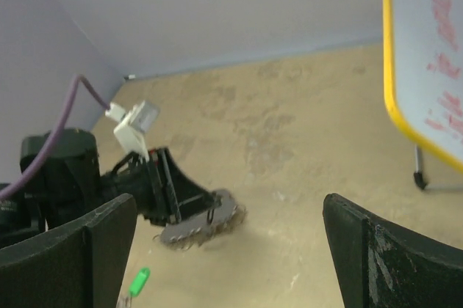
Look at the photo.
Q: Must the jaws be moved left so they line up with the whiteboard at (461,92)? Return a boolean.
A: false
Q: The whiteboard — how far ahead of the fingertips along the approach axis?
A: 13.3 cm
